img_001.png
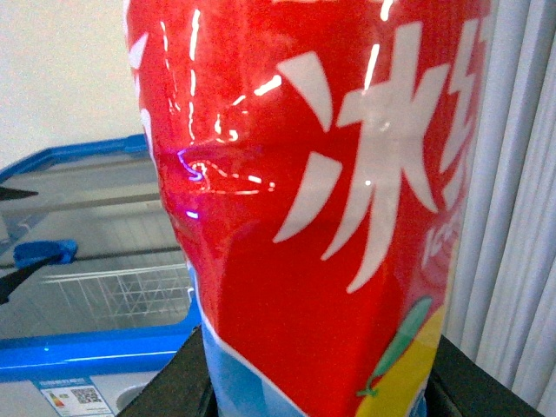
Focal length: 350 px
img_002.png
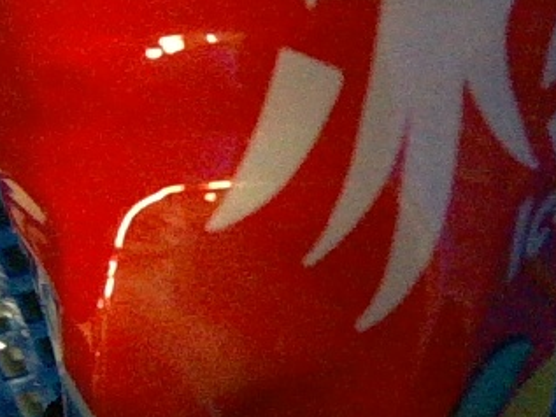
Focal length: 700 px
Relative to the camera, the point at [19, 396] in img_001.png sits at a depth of 38.6 centimetres.
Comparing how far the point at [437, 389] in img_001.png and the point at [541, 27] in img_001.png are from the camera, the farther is the point at [541, 27] in img_001.png.
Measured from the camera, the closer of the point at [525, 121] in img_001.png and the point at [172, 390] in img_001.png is the point at [172, 390] in img_001.png.
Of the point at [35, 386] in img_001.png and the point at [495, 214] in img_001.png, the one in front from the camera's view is the point at [35, 386] in img_001.png.
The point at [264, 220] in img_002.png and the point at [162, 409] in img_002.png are 1.9 centimetres apart.
